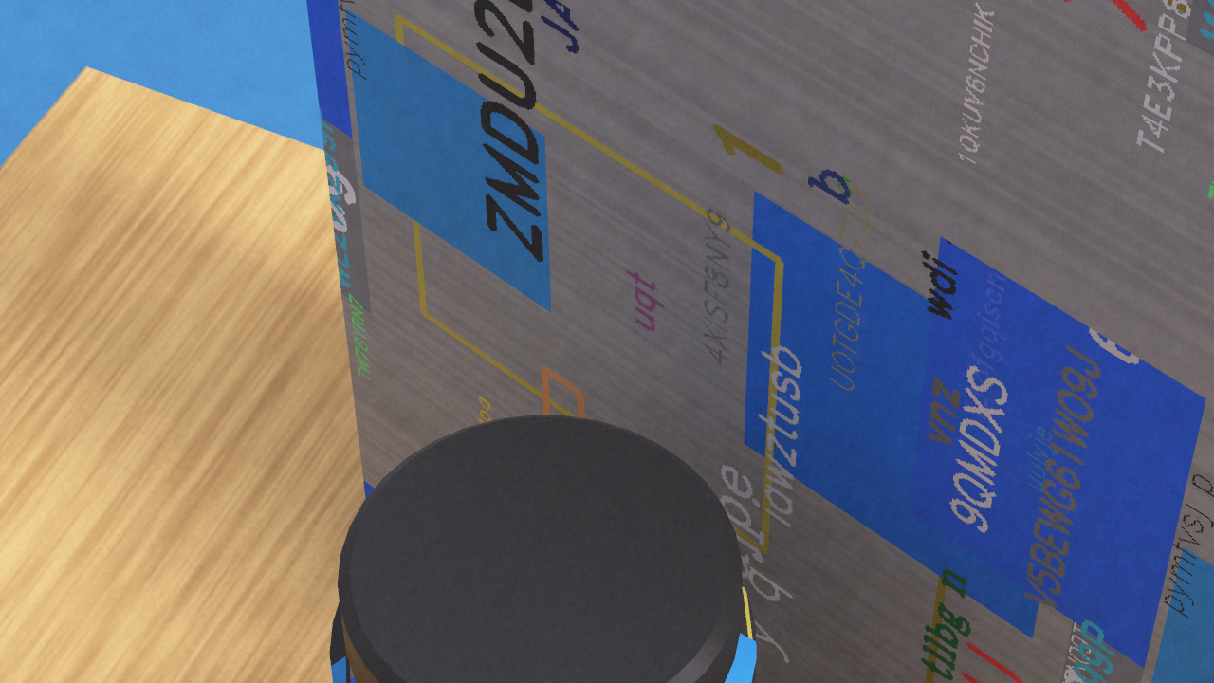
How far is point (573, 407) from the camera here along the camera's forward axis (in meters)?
0.518

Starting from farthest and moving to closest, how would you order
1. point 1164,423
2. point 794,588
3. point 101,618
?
point 101,618, point 794,588, point 1164,423

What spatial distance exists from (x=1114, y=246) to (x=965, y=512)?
0.247ft

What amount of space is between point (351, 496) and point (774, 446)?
0.572ft

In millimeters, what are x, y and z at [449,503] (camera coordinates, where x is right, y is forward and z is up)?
(-24, 445, -25)

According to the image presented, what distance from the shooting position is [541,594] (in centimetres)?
43.4

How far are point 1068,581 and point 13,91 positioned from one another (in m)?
1.604

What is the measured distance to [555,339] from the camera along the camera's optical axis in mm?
508

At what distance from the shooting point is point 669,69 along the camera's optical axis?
1.427 feet

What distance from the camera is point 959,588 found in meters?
0.465

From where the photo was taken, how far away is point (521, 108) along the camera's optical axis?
471 mm

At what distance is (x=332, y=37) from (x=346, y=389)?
0.164 metres

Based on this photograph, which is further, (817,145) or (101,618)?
(101,618)

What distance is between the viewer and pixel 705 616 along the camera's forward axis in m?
0.431

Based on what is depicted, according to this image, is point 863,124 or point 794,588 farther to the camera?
point 794,588

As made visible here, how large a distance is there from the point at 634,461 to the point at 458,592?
36mm

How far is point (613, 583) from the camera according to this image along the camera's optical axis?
1.426ft

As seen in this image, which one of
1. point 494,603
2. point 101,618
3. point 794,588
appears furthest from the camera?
point 101,618

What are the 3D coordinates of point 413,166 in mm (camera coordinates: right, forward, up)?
(-33, 506, 30)

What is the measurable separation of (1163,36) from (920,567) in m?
0.135

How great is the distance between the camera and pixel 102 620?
61.0cm

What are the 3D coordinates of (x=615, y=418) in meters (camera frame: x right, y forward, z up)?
(0.001, 0.510, -0.013)
